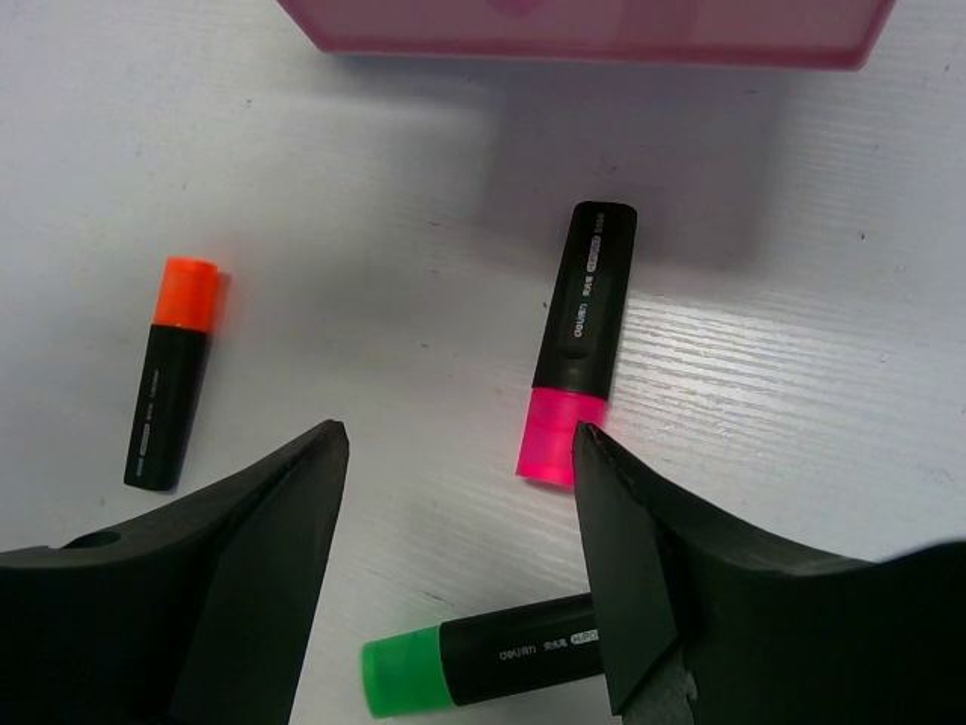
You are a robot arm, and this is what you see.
Input: Exercise: find the lateral displacement from the fingertips to the pink drawer seen at <604, 26>. No need to be exact.
Output: Best guess: 4 centimeters right.
Input: Estimate the distance from the camera to the pink drawer seen at <604, 26>. No need to be exact.
Output: Close to 16 centimeters.
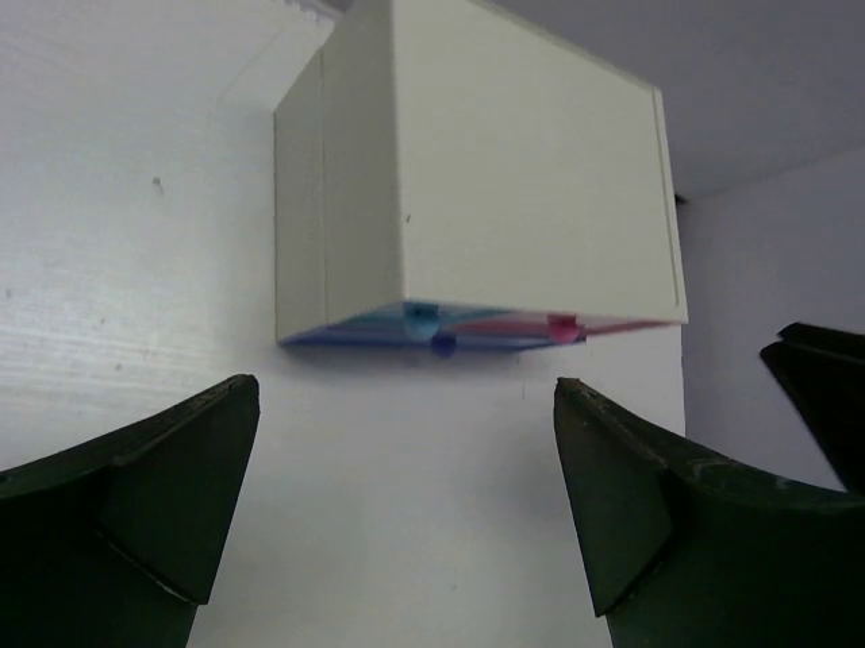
Input: Exercise: find the lateral displacement from the fingertips to the box seen at <500, 176>. No need to be exact.
Output: Best guess: 4 centimeters right.
Input: Estimate the distance from the camera to the box seen at <500, 176>. No need to be exact.
Output: Close to 27 centimeters.
